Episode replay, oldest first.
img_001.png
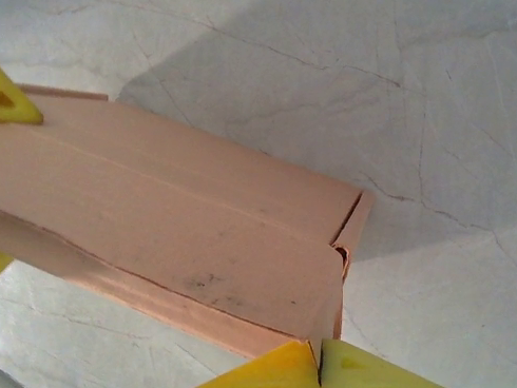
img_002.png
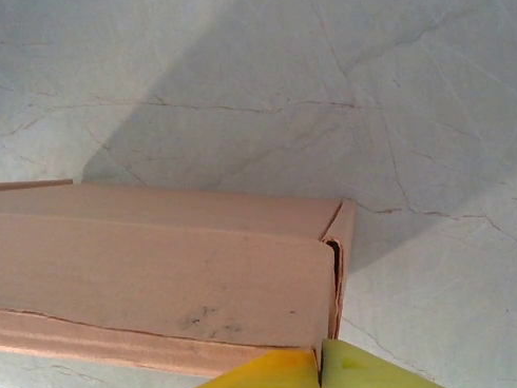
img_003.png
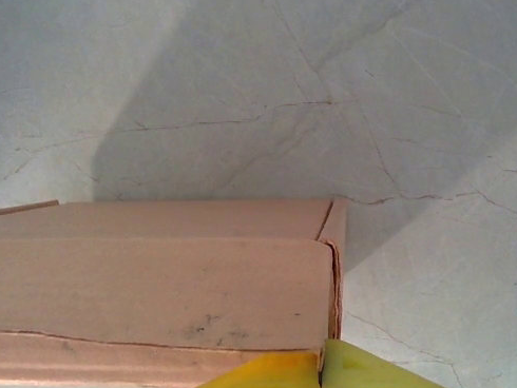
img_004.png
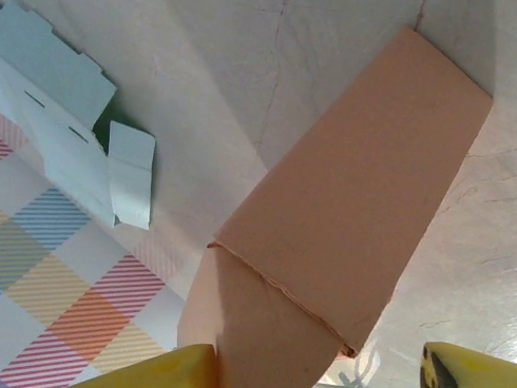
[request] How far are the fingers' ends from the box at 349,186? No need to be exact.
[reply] approximately 0.04 m
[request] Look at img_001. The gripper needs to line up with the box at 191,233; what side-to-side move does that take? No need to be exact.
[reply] 0.03 m left
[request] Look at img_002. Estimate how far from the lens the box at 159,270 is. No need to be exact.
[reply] approximately 0.11 m
